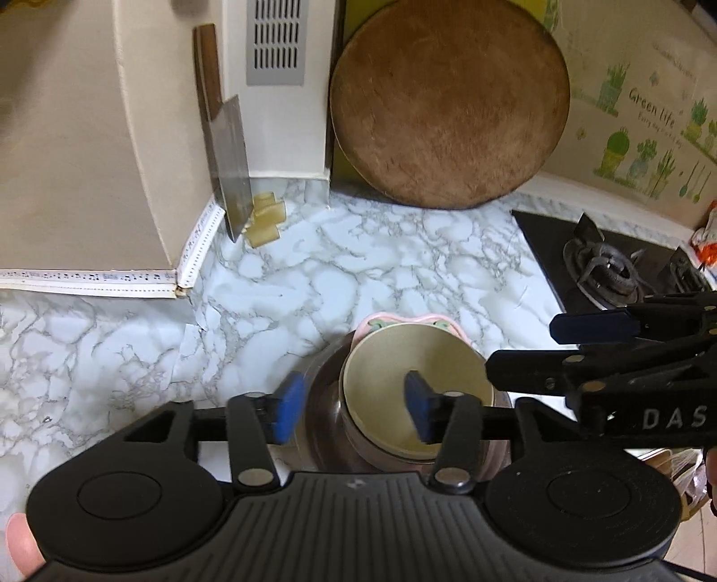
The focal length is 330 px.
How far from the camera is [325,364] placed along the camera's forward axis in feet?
0.930

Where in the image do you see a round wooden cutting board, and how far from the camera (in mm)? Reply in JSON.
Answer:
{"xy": [448, 103], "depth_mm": 403}

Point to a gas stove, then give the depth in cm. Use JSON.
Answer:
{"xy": [609, 268], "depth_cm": 44.5}

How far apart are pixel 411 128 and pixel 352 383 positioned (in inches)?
14.61

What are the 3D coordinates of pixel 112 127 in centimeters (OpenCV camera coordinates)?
(-19.0, -13.4, 18.7)

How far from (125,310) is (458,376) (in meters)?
0.364

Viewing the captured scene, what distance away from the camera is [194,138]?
1.034 feet

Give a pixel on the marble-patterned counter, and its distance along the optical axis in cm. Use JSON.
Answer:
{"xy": [358, 278], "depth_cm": 43.1}

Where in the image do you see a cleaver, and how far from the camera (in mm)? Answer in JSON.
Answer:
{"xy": [228, 165], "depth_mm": 393}

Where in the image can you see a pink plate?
[395, 320]

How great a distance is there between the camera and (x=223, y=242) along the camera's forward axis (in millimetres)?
437

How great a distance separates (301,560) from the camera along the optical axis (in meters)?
0.039

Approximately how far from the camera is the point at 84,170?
20.9 cm

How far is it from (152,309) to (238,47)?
0.351 meters

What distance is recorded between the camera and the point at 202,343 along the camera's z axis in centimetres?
34.2

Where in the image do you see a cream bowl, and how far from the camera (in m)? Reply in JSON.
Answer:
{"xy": [381, 380], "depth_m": 0.266}

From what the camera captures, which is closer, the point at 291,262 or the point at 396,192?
the point at 291,262

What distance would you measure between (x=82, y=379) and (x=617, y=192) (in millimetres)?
1109

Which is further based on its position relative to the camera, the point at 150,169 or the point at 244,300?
the point at 244,300

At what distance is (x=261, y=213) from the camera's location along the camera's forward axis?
464 millimetres

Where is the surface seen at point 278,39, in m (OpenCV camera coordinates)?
(-0.099, -0.335, 0.331)

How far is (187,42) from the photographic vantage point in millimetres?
234

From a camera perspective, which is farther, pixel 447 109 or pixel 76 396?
pixel 447 109
